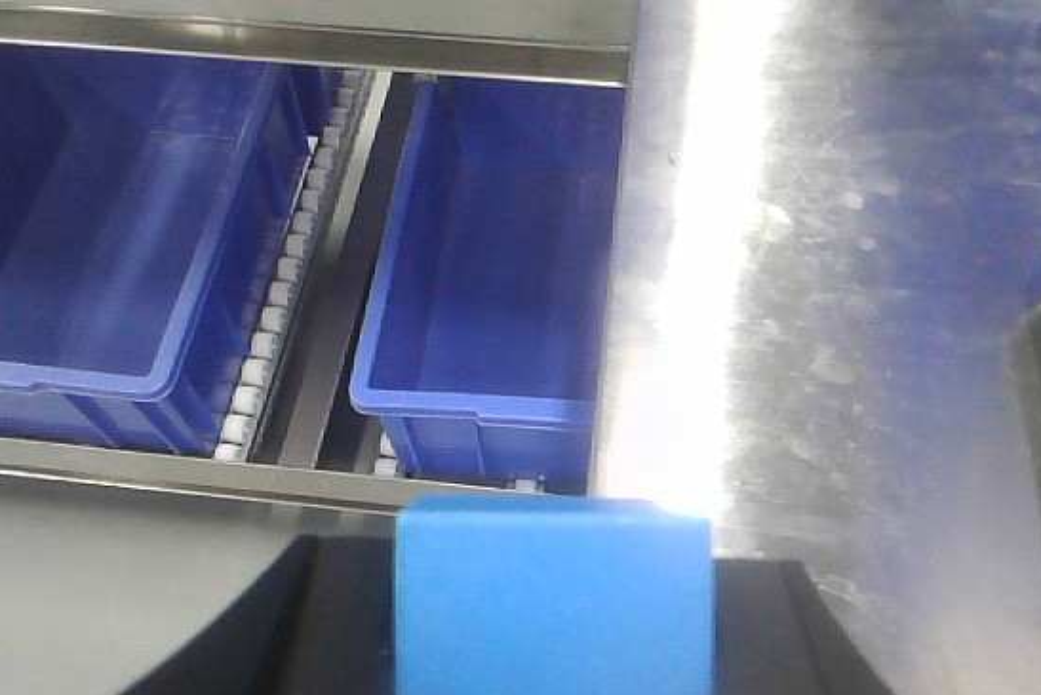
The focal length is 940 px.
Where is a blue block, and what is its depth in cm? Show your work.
Position in the image: (556, 667)
Edges: (396, 667), (712, 667)
Size in pixels = 712 - 396 = 316 px
Physical size ≈ 3.2 cm
Depth = focal length × physical size / size in pixels = 940 × 3.2 / 316 = 9.5 cm
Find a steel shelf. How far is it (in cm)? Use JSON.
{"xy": [130, 463], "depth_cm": 91.9}
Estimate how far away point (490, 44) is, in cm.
55.8
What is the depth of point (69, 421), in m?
0.87
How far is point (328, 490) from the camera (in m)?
0.91
